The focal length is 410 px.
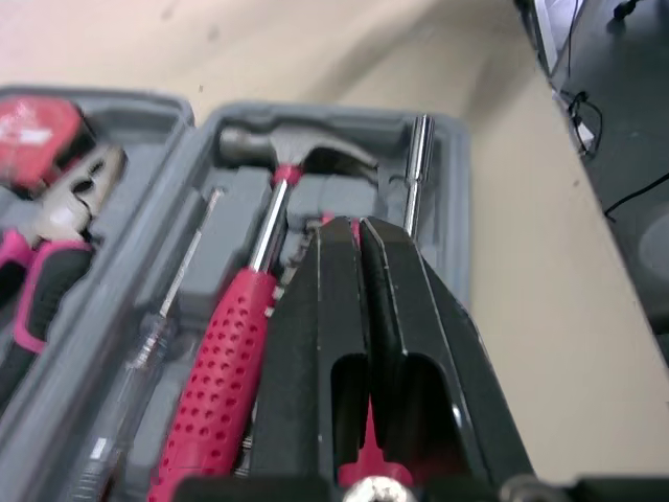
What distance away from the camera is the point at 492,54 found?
0.842 feet

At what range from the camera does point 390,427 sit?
2.51 inches

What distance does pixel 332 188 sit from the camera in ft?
0.56

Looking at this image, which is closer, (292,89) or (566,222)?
(566,222)

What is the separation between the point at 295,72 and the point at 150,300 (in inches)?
7.50

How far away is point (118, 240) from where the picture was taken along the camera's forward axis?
0.15 meters

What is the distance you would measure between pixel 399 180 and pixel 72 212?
139 mm

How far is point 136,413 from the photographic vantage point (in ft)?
0.41

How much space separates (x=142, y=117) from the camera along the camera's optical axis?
20.9 cm

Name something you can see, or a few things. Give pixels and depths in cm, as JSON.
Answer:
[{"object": "hammer", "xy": [298, 156], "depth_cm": 18.1}]

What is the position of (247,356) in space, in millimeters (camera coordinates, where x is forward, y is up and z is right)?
(130, -33, -27)

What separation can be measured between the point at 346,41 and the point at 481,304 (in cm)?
22.2

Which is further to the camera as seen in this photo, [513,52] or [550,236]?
[513,52]

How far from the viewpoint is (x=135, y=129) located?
0.21m

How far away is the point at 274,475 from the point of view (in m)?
0.05

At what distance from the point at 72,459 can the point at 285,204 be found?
0.11 metres

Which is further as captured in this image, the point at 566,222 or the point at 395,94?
the point at 395,94

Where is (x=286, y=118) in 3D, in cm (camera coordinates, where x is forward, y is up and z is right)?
(19.5, 6.3, -2.2)
